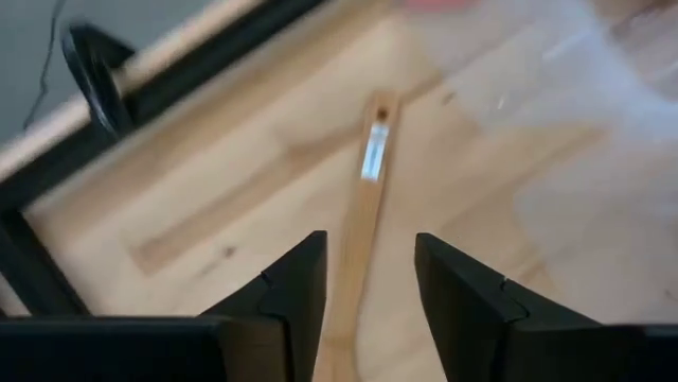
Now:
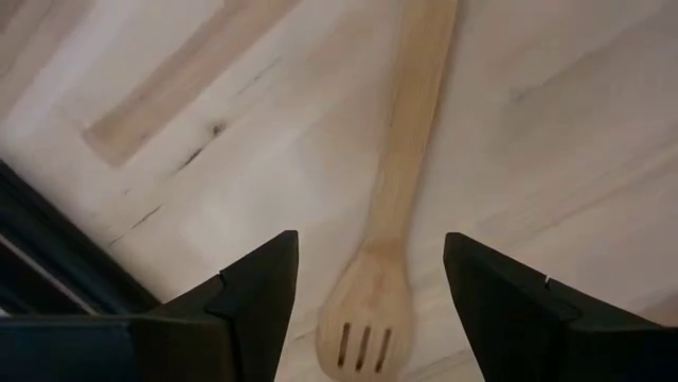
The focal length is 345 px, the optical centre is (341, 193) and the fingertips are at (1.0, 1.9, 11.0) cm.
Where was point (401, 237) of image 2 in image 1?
[351, 335]
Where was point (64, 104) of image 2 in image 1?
[125, 229]
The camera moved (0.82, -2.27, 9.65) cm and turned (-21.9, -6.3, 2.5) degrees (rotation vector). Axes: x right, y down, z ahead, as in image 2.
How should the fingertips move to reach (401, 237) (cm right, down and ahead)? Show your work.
Match in image 1: (351, 335)
Lens distortion: small
Corrected for the turn = (351, 335) rotated by (21.9, 6.3, -2.5) degrees = (390, 195)
Parallax in y = 195 − 237 = -42 px
Pixels from centre = 195 − 193 = 2 px
Depth = (focal length × move down − pixels from centre × move ahead) / parallax = (345 × (-2.27) − 2 × 9.65) / (-42) = (-783.15 − 19.3) / (-42) = -802.45 / (-42) = 19.1 cm
Right of the camera = (x − centre x) × depth / focal length = (401 − 341) × 19.1 / 345 = 3.3 cm
Down from the camera = (y − centre y) × depth / focal length = (237 − 193) × 19.1 / 345 = 2.4 cm
From the fingertips = (right, down, depth) − fingertips = (3.3, 2.4, 19.1) − (1.0, 1.9, 11.0) = (2.3, 0.5, 8.1) cm
If I closed now, would that point be between the fingertips? no
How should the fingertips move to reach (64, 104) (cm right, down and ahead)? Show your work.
Match in image 1: (125, 229)
Lens distortion: small
Corrected for the turn = (125, 229) rotated by (21.9, 6.3, -2.5) degrees = (169, 105)
Parallax in x = 169 − 64 = 105 px
Pixels from centre = 169 − 341 = -172 px
Depth = (focal length × move right − pixels from centre × move ahead) / parallax = (345 × 0.82 − (-172) × 9.65) / 105 = (282.9 − (-1659.8)) / 105 = 1942.7 / 105 = 18.5 cm
Right of the camera ≈ -15.1 cm
Down from the camera ≈ -4.8 cm
From the fingertips = (right, down, depth) − fingertips = (-15.1, -4.8, 18.5) − (1.0, 1.9, 11.0) = (-16.1, -6.7, 7.5) cm
If I closed now, would that point be between the fingertips? no
